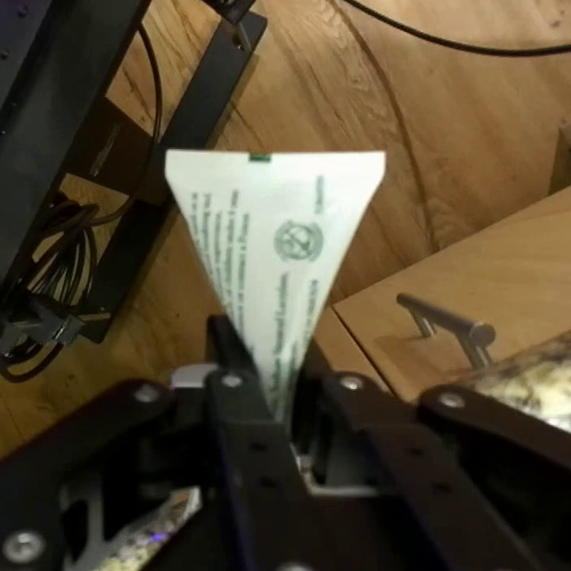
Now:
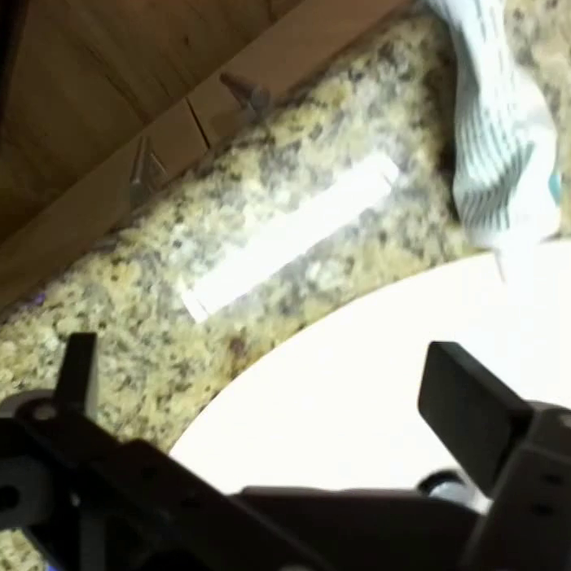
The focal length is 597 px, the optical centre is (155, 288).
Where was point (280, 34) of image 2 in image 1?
[452, 265]
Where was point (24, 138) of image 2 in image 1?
[156, 314]
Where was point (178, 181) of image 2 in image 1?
hidden
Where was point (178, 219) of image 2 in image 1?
hidden
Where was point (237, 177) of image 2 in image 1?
hidden
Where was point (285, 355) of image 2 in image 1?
out of view
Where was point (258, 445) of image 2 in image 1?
out of view
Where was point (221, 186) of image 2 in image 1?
hidden
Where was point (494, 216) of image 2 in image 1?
out of view
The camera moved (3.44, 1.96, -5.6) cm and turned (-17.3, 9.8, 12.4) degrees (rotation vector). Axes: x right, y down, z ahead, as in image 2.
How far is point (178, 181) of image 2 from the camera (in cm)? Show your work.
Match in image 1: hidden, so can't triangulate
Estimated depth ≈ 28.5 cm
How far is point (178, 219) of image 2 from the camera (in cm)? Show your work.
Match in image 1: hidden, so can't triangulate
Estimated depth ≈ 28.4 cm
